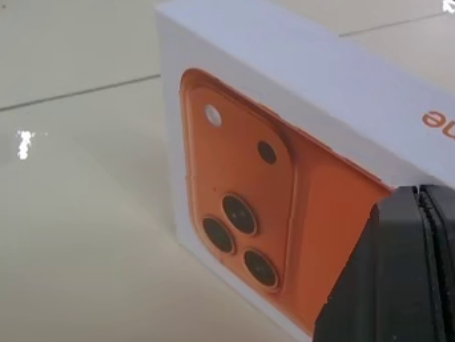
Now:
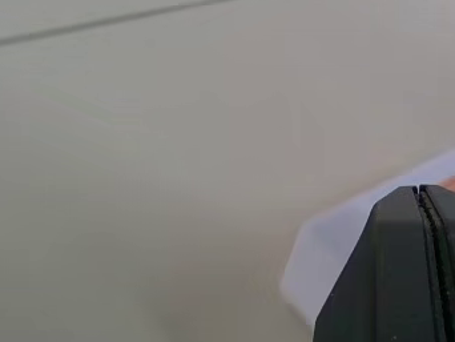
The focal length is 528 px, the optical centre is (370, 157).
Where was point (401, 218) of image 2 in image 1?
on the gripper
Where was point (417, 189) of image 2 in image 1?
on the gripper
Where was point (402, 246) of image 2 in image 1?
on the gripper
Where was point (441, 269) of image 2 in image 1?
on the gripper
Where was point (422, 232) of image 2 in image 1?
on the gripper
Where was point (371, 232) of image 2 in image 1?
on the gripper
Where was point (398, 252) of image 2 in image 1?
on the gripper
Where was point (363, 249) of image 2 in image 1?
on the gripper
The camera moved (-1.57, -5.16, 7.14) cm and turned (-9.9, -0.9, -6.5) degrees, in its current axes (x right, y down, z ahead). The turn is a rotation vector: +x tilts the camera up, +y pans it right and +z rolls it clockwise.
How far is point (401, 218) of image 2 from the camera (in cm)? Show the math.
Same point in image 1: it moves with the camera, so can't triangulate
Depth by eye: about 7.9 cm
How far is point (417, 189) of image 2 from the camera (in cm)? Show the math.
Same point in image 1: it moves with the camera, so can't triangulate
Depth by eye: about 9.6 cm
